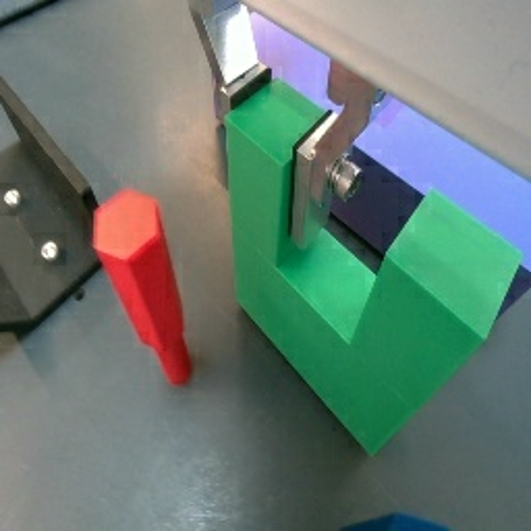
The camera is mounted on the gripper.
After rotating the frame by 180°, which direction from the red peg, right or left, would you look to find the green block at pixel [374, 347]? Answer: left
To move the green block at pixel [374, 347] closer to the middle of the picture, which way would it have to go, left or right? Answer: left
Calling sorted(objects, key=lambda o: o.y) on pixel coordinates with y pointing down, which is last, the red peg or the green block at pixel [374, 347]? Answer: the green block
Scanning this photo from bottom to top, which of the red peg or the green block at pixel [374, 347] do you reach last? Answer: the red peg
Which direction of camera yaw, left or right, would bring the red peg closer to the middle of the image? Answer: left
